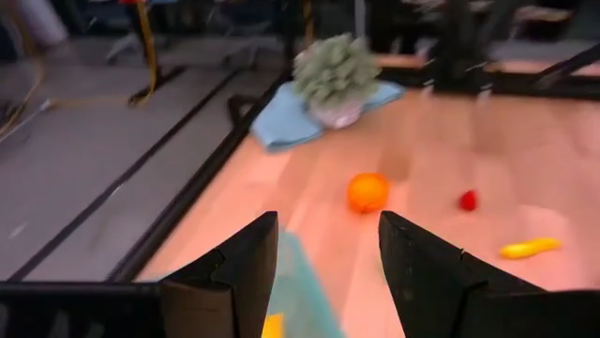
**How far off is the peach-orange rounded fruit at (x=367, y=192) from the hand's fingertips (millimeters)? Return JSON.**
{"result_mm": 284}

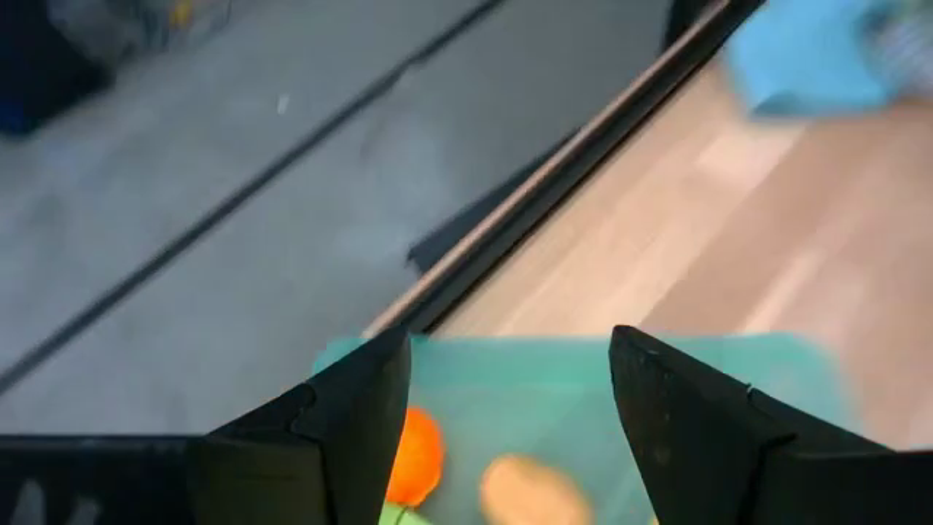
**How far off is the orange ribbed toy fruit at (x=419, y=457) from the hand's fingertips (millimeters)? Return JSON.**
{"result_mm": 166}

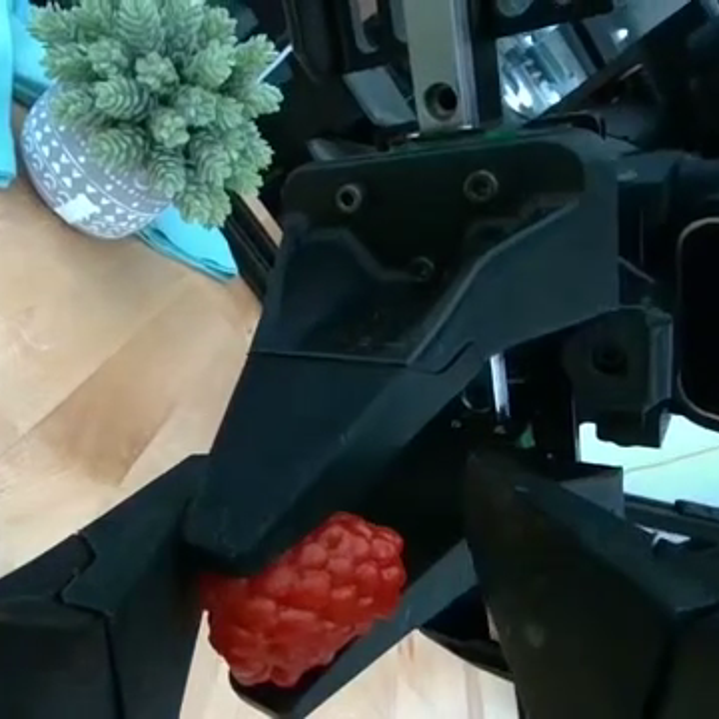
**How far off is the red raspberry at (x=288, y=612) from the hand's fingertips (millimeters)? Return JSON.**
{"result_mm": 31}

